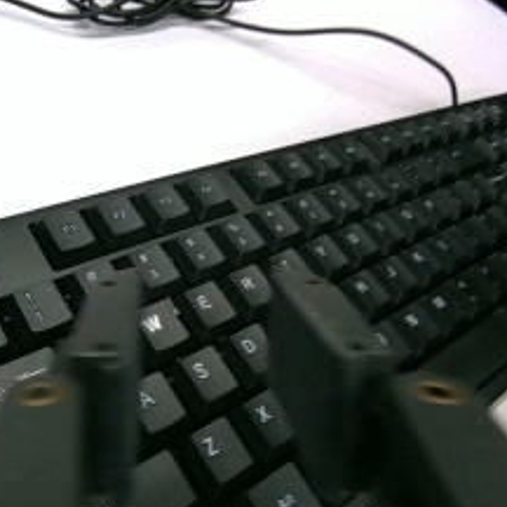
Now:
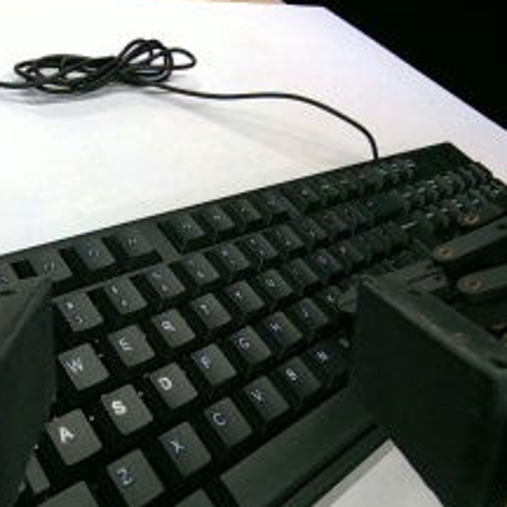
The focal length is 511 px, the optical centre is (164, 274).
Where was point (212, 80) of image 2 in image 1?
[277, 14]
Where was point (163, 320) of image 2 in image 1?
[242, 276]
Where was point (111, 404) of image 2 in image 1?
[192, 368]
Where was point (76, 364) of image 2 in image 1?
[153, 323]
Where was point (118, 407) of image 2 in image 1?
[200, 371]
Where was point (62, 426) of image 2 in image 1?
[142, 390]
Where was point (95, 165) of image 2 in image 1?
[155, 106]
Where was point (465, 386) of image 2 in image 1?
on the gripper
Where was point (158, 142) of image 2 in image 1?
[221, 81]
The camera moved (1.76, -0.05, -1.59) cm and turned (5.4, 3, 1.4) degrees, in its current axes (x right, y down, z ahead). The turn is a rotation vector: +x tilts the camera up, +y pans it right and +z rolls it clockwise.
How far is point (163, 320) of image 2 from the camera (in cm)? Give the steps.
In image 1: (242, 276)
Lens distortion: small
With the camera's turn undone = (242, 276) rotated by (-5.4, -3, -1.4) degrees = (216, 323)
Shift in x = 216 - 163 = 53 px
Pixels from centre = 216 - 164 = 52 px
Depth = (focal length · move right - pixels from centre · move ahead) / shift = (511 · 1.76 - 52 · (-1.59)) / 53 = (899.36 - (-82.68)) / 53 = 982.04 / 53 = 18.5 cm
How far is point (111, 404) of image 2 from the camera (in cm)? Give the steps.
In image 1: (192, 368)
Lens distortion: small
With the camera's turn undone = (192, 368) rotated by (-5.4, -3, -1.4) degrees = (168, 418)
Shift in x = 168 - 111 = 57 px
Pixels from centre = 168 - 164 = 4 px
Depth = (focal length · move right - pixels from centre · move ahead) / shift = (511 · 1.76 - 4 · (-1.59)) / 57 = (899.36 - (-6.36)) / 57 = 905.72 / 57 = 15.9 cm
